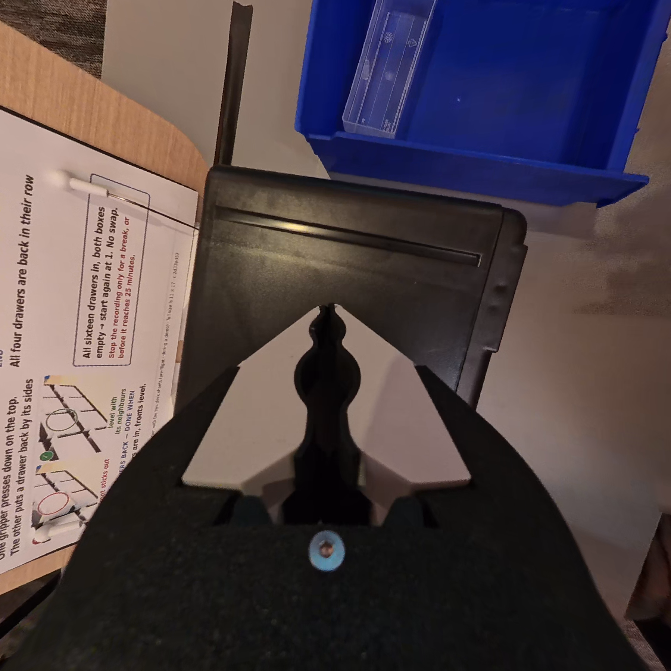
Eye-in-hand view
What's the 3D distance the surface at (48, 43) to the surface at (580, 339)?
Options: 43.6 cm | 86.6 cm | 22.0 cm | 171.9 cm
171.9 cm
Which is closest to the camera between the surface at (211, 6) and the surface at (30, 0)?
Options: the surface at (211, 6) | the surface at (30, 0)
the surface at (211, 6)
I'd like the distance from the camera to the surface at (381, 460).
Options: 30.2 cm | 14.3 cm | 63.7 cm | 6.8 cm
6.8 cm
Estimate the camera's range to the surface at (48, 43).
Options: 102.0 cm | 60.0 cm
102.0 cm
